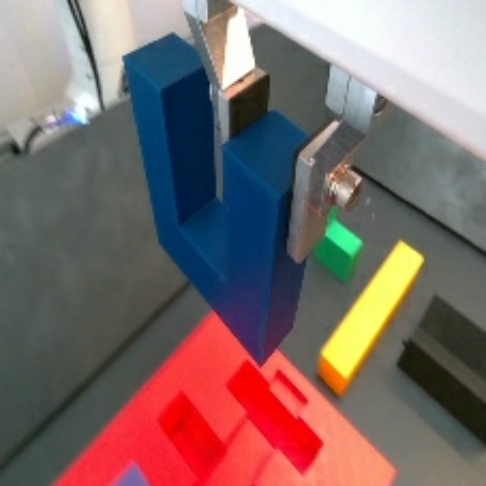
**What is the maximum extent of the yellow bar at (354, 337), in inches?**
7.9 in.

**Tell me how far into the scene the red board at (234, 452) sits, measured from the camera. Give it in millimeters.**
333 mm.

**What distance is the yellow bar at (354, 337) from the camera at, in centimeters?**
40.9 cm.

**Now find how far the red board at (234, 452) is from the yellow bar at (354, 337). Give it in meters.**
0.179 m.

